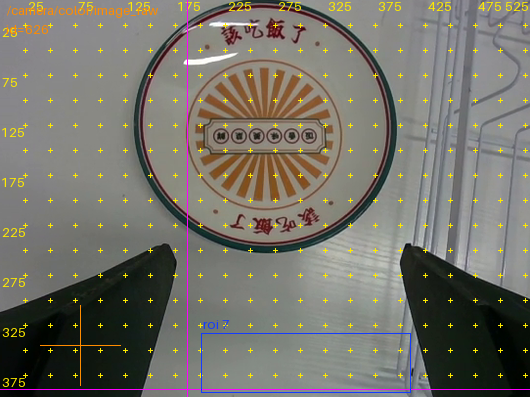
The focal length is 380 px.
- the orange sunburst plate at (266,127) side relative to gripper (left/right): left
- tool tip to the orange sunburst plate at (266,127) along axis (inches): 6.5
